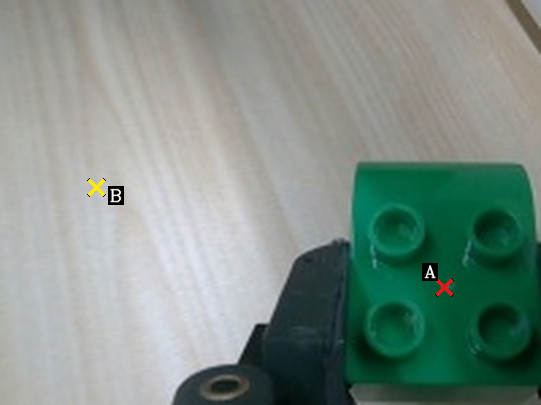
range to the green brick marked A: 8.4 centimeters
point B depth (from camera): 17.3 centimeters
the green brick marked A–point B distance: 11.6 centimeters
